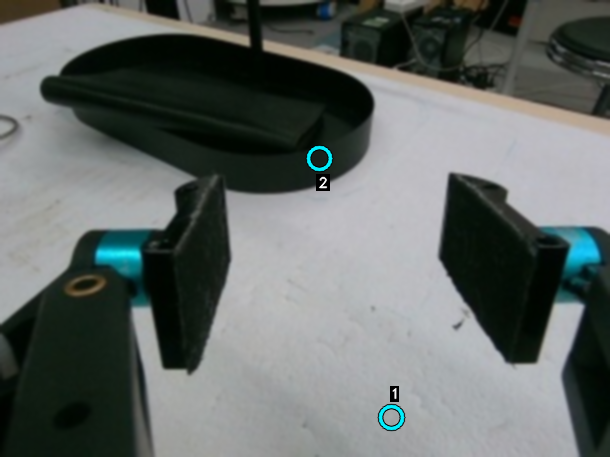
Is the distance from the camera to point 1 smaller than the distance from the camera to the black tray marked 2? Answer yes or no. Yes
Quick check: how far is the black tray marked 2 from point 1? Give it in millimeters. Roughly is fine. 157mm
